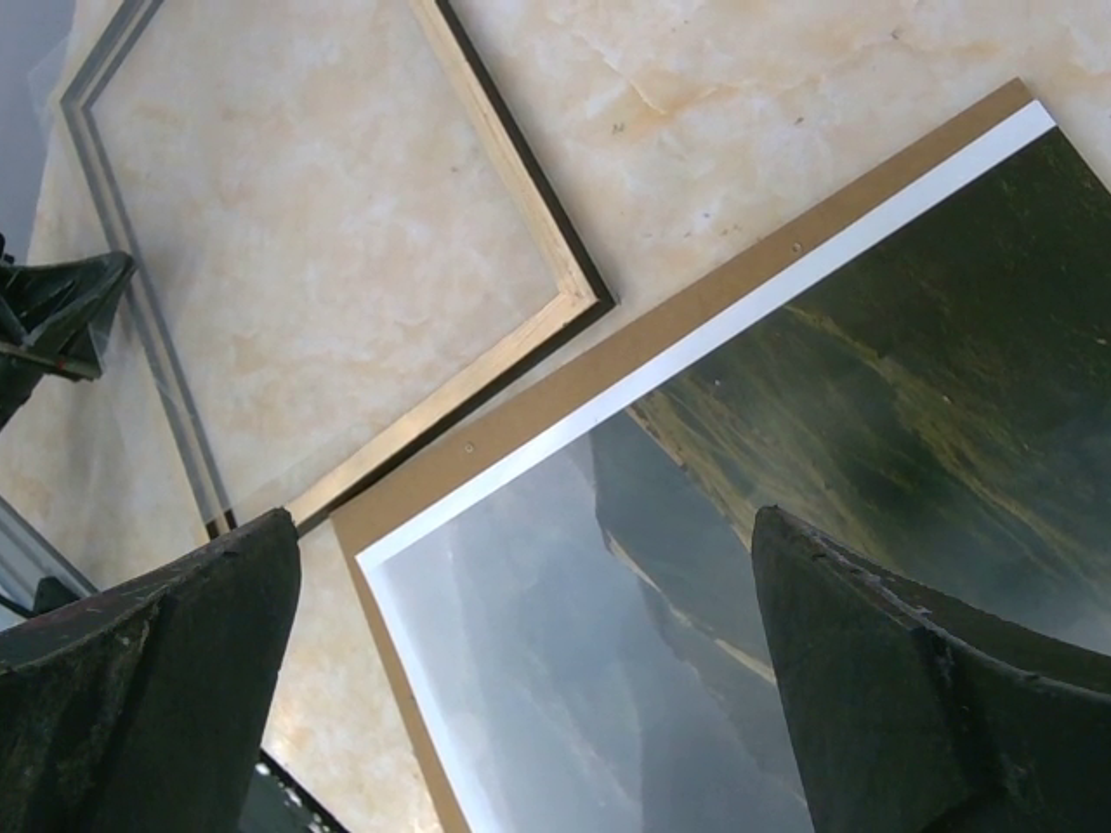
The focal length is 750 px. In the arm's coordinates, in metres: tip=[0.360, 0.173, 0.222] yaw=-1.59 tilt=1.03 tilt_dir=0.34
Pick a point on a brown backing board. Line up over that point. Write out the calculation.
Brown backing board: at (481, 443)
Where the gripper would land: (774, 495)
Gap right in the image ≈ -0.155 m
Gap up in the image ≈ 0.025 m
Image right, in the arm's axes = (cos(yaw), sin(yaw)) = (cos(-1.59), sin(-1.59)) = (-0.019, -1.000)
Image up, in the arm's axes = (-sin(yaw), cos(yaw)) = (1.000, -0.019)
Move = gap right · image right + gap up · image up = -0.155 · (-0.019, -1.000) + 0.025 · (1.000, -0.019) = (0.028, 0.155) m
Goal = tip + move = (0.360, 0.173) + (0.028, 0.155) = (0.388, 0.328) m
Distance to move = √(0.028² + 0.155²) = 0.158 m
Lined up already (within 0.02 m)? 0.158 ≥ 0.02, so no
